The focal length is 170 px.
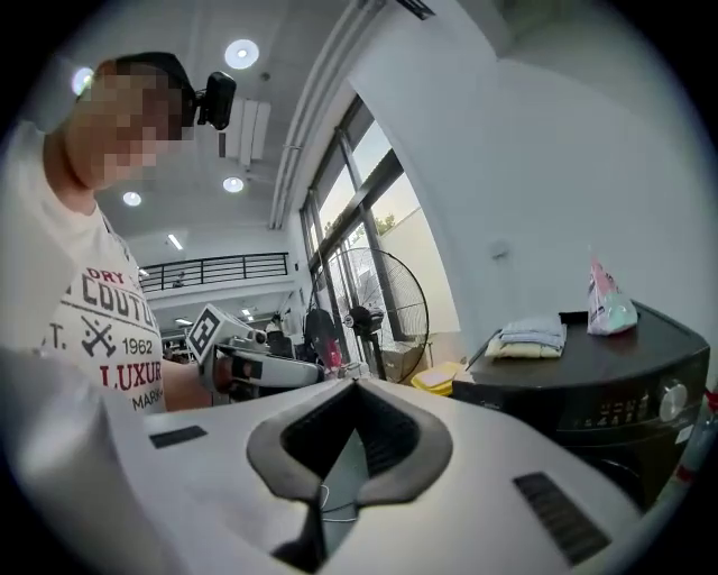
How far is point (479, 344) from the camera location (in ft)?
3.058

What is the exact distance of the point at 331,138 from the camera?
101.42 inches

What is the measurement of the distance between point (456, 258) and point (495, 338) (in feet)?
2.401

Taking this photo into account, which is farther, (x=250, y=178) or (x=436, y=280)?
(x=250, y=178)

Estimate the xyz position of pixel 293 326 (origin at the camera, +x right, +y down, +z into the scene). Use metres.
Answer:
(-1.725, 0.876, 4.301)

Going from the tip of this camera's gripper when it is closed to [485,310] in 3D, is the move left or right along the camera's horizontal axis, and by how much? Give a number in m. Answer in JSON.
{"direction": "right", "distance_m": 0.776}

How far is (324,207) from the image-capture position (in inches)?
124.19

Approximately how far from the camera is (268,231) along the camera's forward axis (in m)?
4.283

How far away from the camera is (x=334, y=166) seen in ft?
8.754

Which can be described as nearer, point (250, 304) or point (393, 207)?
point (393, 207)

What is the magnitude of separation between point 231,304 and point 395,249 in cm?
447.5

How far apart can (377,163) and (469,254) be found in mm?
1709

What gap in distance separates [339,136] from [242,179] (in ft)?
8.879

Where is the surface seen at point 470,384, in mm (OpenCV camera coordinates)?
(260, 212, 324)

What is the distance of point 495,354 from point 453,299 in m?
0.738

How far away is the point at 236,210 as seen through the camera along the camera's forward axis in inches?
150.09

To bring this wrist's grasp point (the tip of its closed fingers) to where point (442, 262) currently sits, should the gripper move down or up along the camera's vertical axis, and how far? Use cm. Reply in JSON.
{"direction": "up", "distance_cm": 26.7}

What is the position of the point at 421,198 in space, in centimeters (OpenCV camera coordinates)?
(47.0, -71.2, 113.5)

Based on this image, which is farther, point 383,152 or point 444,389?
point 383,152

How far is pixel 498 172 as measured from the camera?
0.669 meters

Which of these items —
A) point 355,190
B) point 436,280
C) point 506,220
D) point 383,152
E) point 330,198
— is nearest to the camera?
point 506,220

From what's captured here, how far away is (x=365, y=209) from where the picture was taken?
2.111 metres

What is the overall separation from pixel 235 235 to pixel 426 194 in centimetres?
472.2

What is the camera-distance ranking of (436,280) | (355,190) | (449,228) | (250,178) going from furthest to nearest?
(250,178) > (355,190) > (436,280) > (449,228)

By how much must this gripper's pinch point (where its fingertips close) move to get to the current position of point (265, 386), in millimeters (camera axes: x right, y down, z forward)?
(-95, 50, 53)

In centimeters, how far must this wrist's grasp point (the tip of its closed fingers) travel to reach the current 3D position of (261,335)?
19.1

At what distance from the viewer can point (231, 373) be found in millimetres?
159
